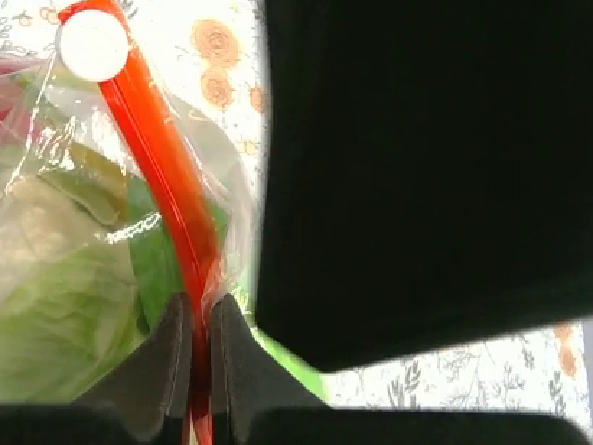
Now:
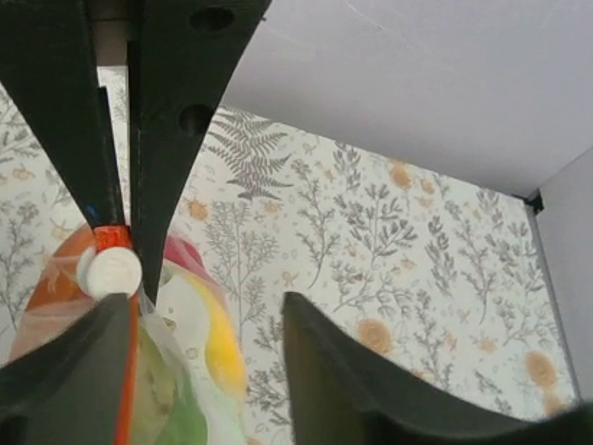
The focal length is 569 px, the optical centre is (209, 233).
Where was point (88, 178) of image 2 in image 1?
moved
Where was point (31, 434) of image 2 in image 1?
on the gripper
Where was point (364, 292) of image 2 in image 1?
hidden
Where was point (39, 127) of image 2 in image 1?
moved
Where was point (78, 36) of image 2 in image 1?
moved
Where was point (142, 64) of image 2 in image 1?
moved
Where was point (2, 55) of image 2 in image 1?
moved
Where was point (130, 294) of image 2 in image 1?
moved
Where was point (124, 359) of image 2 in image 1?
on the gripper
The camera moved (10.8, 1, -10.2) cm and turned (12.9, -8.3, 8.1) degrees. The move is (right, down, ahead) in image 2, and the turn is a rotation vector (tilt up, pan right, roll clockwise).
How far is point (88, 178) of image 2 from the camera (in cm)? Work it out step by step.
Same point in image 1: it moved, so can't triangulate
Depth by eye ≈ 13.9 cm
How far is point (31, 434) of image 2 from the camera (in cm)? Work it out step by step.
Same point in image 1: it moves with the camera, so can't triangulate
Depth by eye ≈ 7.0 cm
